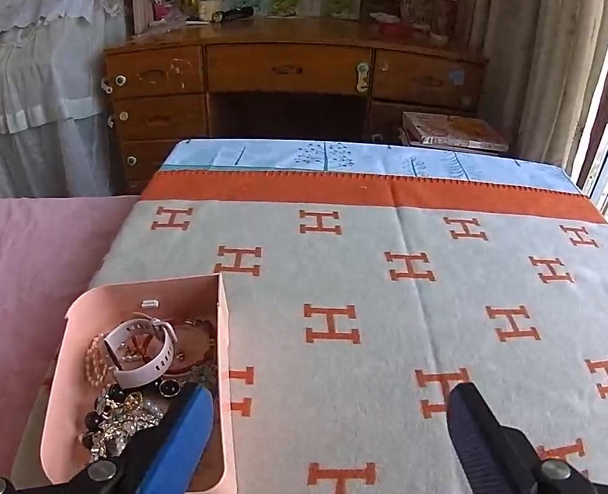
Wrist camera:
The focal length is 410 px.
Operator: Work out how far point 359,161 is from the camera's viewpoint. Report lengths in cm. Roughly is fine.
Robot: From the lens, point 359,161 is about 59 centimeters away.
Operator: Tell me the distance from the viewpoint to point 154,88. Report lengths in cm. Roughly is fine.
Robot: In camera coordinates, point 154,88 has a depth of 117 centimeters.
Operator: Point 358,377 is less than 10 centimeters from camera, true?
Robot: No.
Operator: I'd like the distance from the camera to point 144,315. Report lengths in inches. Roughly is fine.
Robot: Point 144,315 lies at roughly 12 inches from the camera.
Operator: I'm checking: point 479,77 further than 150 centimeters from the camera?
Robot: No.
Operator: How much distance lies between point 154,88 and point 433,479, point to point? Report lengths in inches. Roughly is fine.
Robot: Taking depth into account, point 154,88 and point 433,479 are 50 inches apart.
